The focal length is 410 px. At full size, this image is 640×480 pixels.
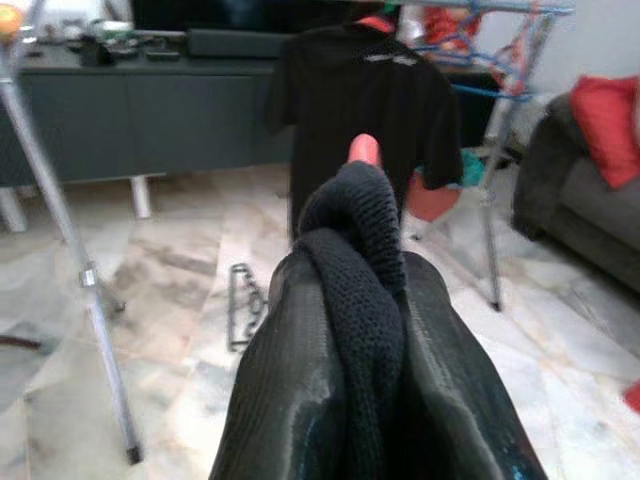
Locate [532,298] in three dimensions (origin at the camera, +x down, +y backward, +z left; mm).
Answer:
(198, -1335, -681)

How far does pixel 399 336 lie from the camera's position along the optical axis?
61 mm

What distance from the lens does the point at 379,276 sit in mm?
71

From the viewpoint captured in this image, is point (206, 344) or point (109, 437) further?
point (206, 344)

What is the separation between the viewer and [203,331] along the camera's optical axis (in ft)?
3.537

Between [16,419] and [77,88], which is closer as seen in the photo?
[16,419]

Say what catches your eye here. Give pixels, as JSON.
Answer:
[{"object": "bare wire hanger", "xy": [240, 305]}]

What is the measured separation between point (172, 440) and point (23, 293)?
25.78 inches

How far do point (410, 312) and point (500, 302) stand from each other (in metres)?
1.361

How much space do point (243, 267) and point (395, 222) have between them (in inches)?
50.16

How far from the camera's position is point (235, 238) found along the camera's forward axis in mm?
1435

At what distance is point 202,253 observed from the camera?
134.8 cm

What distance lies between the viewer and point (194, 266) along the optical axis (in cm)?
128.7

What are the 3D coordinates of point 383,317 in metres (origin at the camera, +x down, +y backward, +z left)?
(0.012, -0.061, -0.009)

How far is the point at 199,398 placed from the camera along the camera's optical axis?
3.015 ft

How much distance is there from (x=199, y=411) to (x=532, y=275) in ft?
3.899

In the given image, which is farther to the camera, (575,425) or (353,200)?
(575,425)

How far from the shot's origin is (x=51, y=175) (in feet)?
2.138
